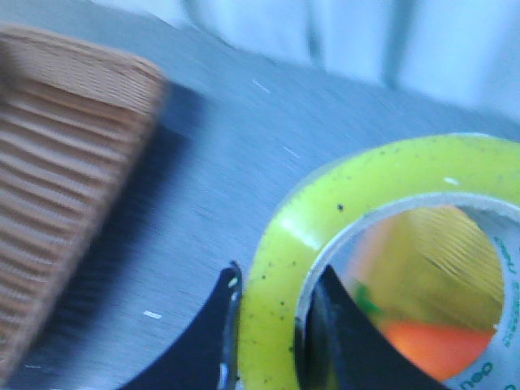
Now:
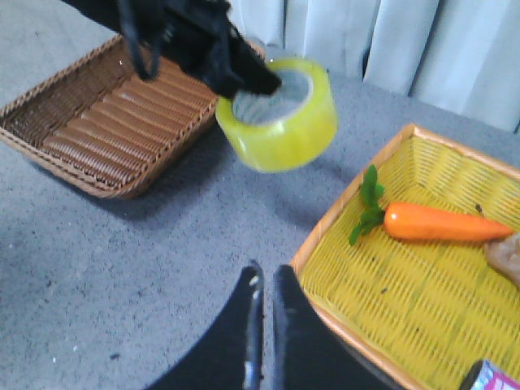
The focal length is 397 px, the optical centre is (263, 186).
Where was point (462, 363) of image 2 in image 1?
out of view
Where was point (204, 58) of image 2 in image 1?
moved
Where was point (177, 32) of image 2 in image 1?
moved
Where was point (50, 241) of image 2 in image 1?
out of view
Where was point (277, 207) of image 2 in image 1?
hidden
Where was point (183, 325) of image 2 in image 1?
out of view
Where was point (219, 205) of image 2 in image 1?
[143, 341]
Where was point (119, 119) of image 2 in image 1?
out of view
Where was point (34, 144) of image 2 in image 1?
out of view
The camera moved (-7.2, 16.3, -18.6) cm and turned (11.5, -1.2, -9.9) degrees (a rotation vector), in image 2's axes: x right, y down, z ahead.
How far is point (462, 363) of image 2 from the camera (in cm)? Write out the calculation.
Same point in image 1: out of view, so can't triangulate
Depth by eye ~ 38.3 cm
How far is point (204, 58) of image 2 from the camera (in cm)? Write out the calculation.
Same point in image 1: it moved, so can't triangulate
Depth by eye ~ 33.2 cm
